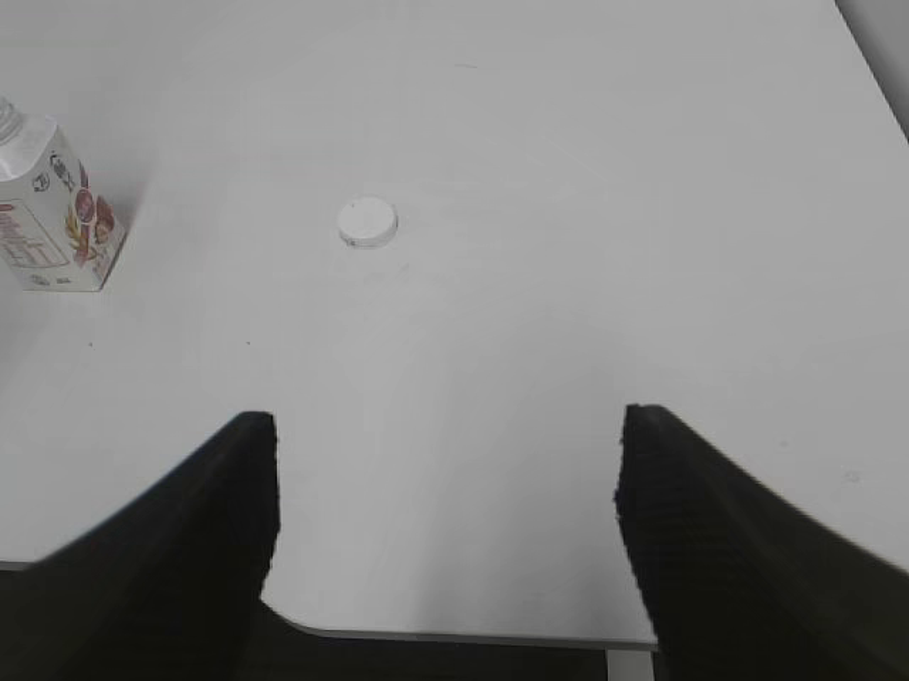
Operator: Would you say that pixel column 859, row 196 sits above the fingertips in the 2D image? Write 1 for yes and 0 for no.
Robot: 1
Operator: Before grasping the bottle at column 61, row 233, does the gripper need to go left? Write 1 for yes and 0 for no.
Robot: 1
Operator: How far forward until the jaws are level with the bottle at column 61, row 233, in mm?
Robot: about 274mm
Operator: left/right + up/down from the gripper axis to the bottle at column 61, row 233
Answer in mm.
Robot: 208mm left and 45mm down
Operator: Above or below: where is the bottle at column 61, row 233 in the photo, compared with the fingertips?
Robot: above
